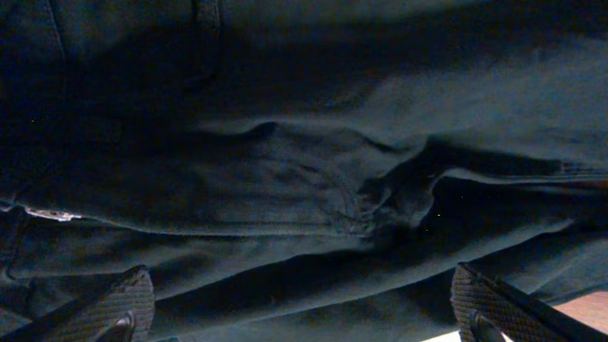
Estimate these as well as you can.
[request] Tell me which of the spot at pixel 446,294 and the spot at pixel 122,305 is more distant from the lens. Reply in plain English.
[reply] the spot at pixel 446,294
[request] Camera-to-spot at pixel 552,317 range? Reply in plain English.
[reply] Estimated at 6.2 cm.
[request] Give me the direct distance from the spot at pixel 58,315 to the spot at pixel 446,294. Reply in plain English.
[reply] It's about 21.9 cm.
[request] I want to know how far the spot at pixel 58,315 is from the camera. Reply in plain English.
[reply] It's roughly 6.3 cm from the lens.
